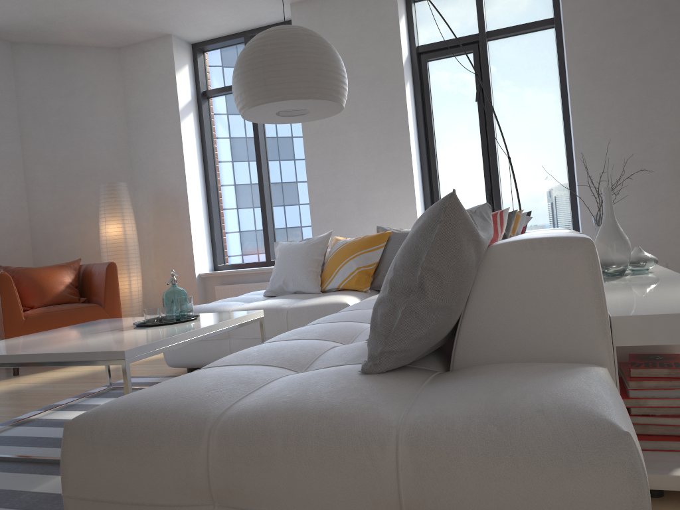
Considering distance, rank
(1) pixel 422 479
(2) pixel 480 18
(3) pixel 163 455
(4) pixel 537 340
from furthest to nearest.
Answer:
(2) pixel 480 18
(4) pixel 537 340
(3) pixel 163 455
(1) pixel 422 479

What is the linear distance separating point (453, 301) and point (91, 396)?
2687 mm

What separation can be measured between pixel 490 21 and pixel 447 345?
428 cm

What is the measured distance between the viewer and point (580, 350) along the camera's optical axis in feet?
4.76

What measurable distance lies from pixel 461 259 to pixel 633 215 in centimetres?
371

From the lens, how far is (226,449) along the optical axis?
4.02 feet

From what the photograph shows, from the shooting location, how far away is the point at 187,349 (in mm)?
3787

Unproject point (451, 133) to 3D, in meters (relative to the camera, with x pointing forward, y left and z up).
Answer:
(5.43, -1.03, 1.12)

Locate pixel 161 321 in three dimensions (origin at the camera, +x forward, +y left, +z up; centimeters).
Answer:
(307, 93, -34)

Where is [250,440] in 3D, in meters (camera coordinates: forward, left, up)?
(1.21, 0.19, -0.38)

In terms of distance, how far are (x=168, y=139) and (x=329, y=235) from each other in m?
2.53

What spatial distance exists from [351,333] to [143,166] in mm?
4525

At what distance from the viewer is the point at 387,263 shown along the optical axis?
400cm

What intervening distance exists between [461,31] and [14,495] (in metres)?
4.92

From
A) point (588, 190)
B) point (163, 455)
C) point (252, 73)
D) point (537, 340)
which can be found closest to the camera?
point (163, 455)

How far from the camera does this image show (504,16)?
17.1 ft

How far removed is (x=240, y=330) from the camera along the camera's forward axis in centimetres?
365

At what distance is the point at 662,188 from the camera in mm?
4450

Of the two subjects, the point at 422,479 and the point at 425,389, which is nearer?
the point at 422,479

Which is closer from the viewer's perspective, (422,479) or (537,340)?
(422,479)

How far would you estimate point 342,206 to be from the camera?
17.5 feet

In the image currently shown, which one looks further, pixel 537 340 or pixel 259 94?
pixel 259 94

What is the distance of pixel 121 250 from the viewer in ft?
18.2
